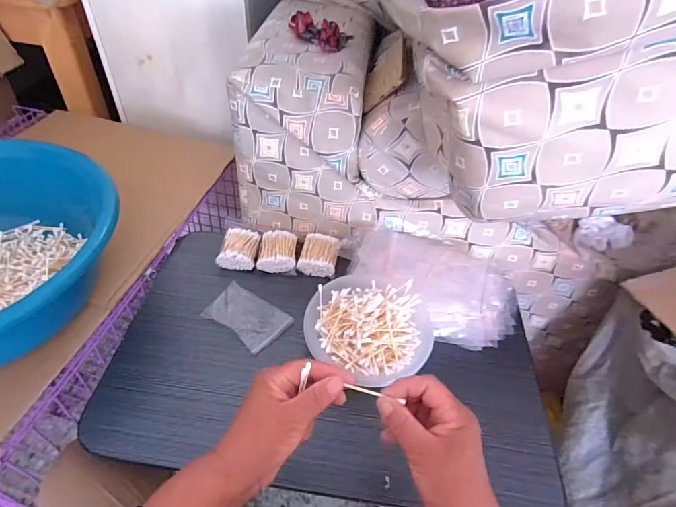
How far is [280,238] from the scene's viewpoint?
68.6 centimetres

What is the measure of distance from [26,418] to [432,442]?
0.476 metres

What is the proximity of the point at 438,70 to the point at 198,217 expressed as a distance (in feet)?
1.773

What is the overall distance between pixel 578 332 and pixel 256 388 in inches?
28.44

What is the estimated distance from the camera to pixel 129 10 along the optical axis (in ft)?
2.486

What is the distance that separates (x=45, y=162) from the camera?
589 mm

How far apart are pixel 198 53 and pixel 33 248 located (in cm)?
48.2

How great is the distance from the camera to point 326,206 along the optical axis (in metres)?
0.663

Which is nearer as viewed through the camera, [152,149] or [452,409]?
[452,409]

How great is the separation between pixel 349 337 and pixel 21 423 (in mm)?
410

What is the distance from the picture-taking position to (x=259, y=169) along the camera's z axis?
2.055ft

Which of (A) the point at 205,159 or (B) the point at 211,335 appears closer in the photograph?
(B) the point at 211,335

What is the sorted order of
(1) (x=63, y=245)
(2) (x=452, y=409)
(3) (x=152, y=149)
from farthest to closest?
(3) (x=152, y=149) → (1) (x=63, y=245) → (2) (x=452, y=409)

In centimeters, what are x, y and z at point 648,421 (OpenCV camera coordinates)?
(42.5, 23.1, 58.1)

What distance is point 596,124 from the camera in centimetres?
37.5

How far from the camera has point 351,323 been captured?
1.771 feet

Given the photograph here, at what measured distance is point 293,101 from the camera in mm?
534

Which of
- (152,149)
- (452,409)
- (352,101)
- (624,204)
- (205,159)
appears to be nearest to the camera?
(452,409)

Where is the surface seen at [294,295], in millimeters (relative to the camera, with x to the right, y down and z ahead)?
(-70, 66, 633)

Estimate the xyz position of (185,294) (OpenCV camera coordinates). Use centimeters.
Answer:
(-23.9, 6.4, 62.3)

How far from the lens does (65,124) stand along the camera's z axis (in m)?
0.773

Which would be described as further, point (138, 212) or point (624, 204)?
point (138, 212)

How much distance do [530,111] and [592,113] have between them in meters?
0.050
